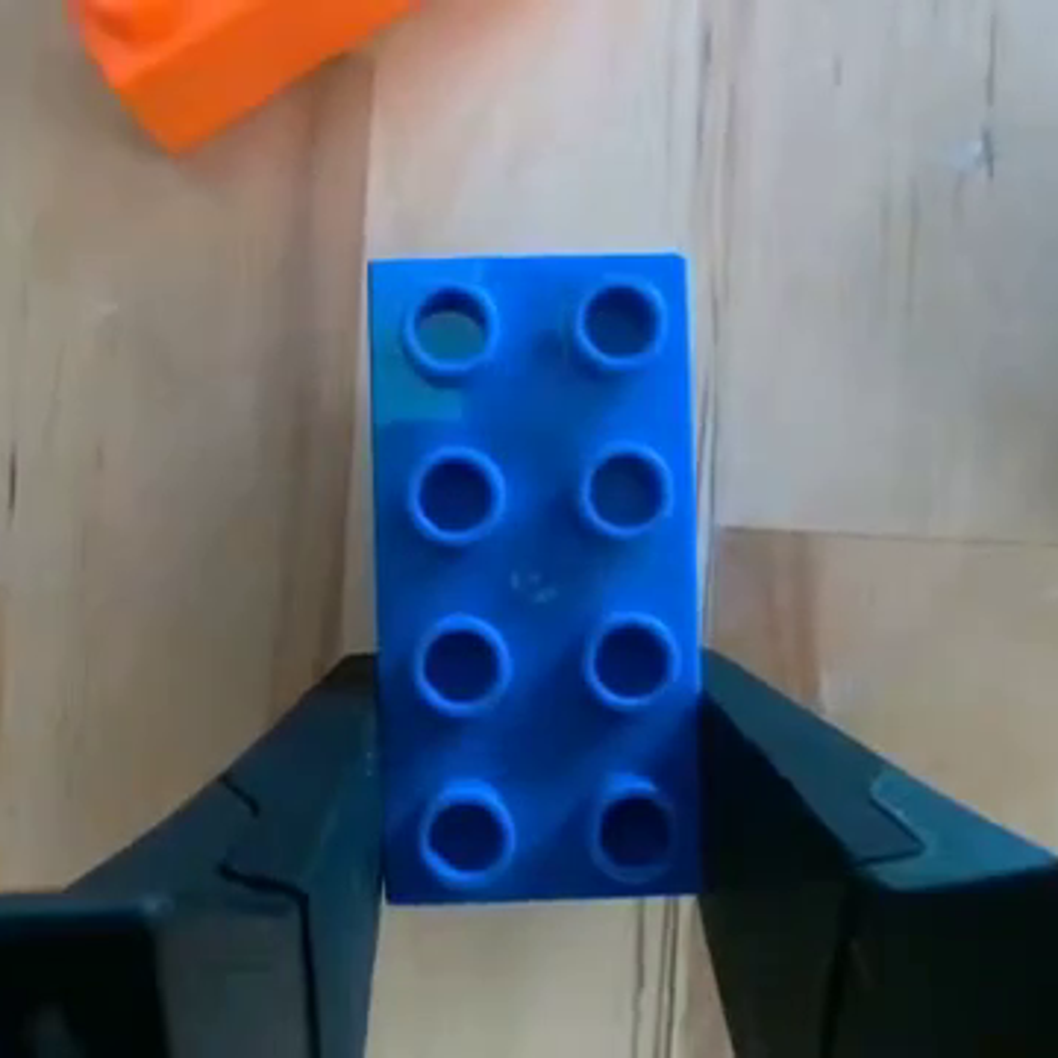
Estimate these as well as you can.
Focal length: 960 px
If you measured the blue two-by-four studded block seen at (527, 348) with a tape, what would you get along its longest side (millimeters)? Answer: around 61 millimeters
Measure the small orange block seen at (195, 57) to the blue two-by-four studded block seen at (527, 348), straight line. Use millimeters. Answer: around 50 millimeters
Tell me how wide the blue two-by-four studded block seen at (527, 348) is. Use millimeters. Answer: around 30 millimeters
